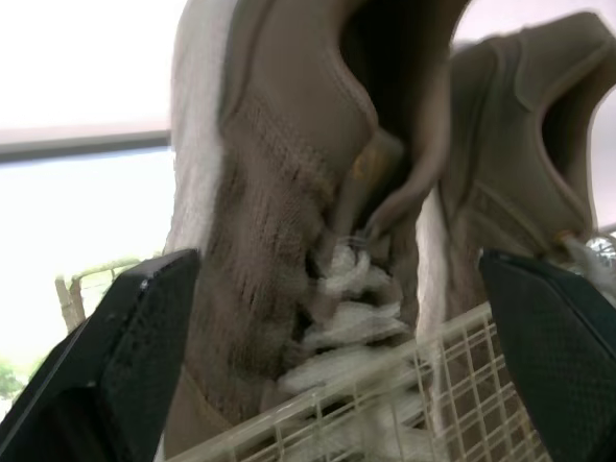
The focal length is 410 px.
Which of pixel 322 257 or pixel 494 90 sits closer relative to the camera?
pixel 322 257

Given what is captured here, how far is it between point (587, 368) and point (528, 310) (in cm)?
1.9

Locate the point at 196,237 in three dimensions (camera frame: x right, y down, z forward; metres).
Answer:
(-0.030, 0.002, 0.111)

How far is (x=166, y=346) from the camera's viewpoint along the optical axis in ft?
0.261

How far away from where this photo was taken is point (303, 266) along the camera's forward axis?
104mm

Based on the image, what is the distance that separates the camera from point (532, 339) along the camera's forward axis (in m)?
0.082

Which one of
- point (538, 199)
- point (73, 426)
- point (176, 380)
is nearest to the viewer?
point (73, 426)

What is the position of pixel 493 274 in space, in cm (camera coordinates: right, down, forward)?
(4.6, 1.1, 10.2)

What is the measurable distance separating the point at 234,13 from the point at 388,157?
58mm

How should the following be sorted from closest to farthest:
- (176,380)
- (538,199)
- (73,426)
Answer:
1. (73,426)
2. (176,380)
3. (538,199)

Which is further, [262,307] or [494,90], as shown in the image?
[494,90]

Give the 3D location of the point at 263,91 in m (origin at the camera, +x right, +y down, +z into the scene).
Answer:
(-0.011, -0.036, 0.105)

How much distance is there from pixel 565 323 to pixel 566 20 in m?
0.157

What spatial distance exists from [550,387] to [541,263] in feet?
0.086

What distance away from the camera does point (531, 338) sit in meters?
0.082

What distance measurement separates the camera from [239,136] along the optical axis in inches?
4.28

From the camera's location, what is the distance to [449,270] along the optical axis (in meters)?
0.181

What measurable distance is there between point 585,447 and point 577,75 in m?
0.150

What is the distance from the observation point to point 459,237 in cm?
17.7

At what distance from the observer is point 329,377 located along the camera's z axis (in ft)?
0.351

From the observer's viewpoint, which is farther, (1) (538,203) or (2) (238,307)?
(1) (538,203)

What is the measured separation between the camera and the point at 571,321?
6.9 cm

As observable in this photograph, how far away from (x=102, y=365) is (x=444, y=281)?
153mm
